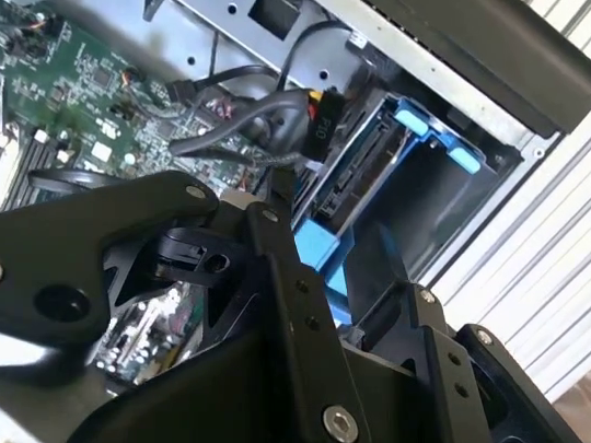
Euclidean the spot at pixel column 476, row 136–the spot at pixel column 124, row 396 (millimetres):
188
extra depth of the spot at pixel column 230, row 28 over the spot at pixel column 23, row 384 (millimetres):
185
depth difference (the spot at pixel column 38, row 139 farther than the spot at pixel column 216, row 400) (millimetres):
267
measured depth of the spot at pixel column 124, row 396 (millimetres):
61
